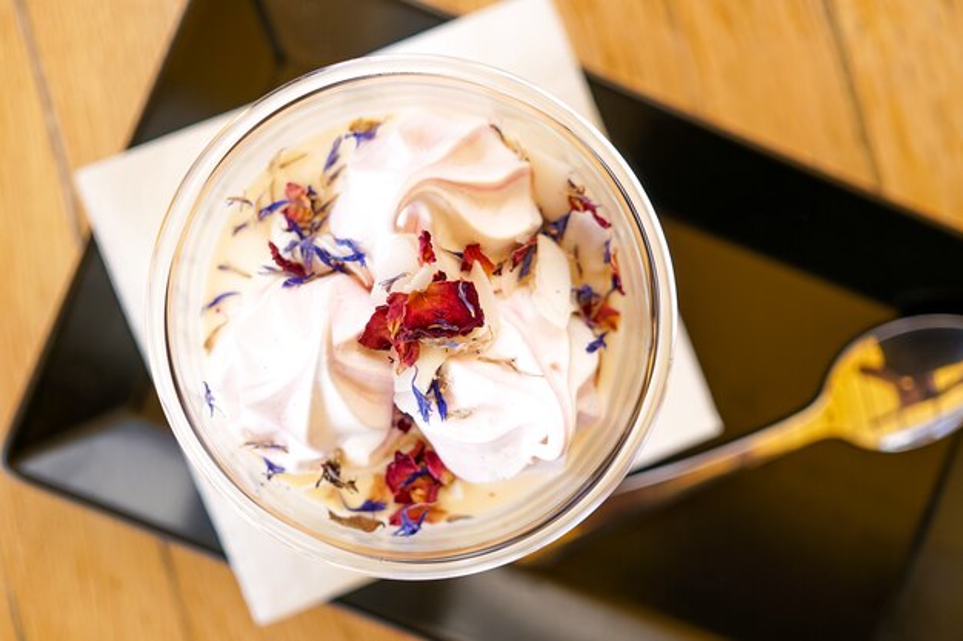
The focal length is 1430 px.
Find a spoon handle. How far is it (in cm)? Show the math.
Position in the image: (708, 466)
Edges: (563, 540), (828, 417)
Size in the image = sqrt((828 - 563)^2 + (540 - 417)^2) = 292 px
Actual size ≈ 6.1 cm
Distance = focal length * actual size / size in the image = 1430 * 6.1 / 292 = 29.9 cm
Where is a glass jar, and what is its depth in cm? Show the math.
Position in the image: (619, 360)
Edges: (189, 171), (637, 452)
Size in the image = sqrt((637 - 189)^2 + (452 - 171)^2) = 529 px
Actual size ≈ 9.4 cm
Distance = focal length * actual size / size in the image = 1430 * 9.4 / 529 = 25.4 cm
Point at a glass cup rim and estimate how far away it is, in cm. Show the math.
Position in the image: (451, 73)
Edges: (165, 220), (659, 395)
Size in the image = sqrt((659 - 165)^2 + (395 - 220)^2) = 524 px
Actual size ≈ 9.2 cm
Distance = focal length * actual size / size in the image = 1430 * 9.2 / 524 = 25.1 cm
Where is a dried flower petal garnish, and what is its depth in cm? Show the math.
Position in the image: (423, 318)
Edges: (359, 342), (477, 298)
Size in the image = sqrt((477 - 359)^2 + (342 - 298)^2) = 126 px
Actual size ≈ 1.9 cm
Distance = focal length * actual size / size in the image = 1430 * 1.9 / 126 = 21.6 cm
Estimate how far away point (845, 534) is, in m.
0.310
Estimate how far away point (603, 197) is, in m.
0.255
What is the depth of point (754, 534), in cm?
30.7
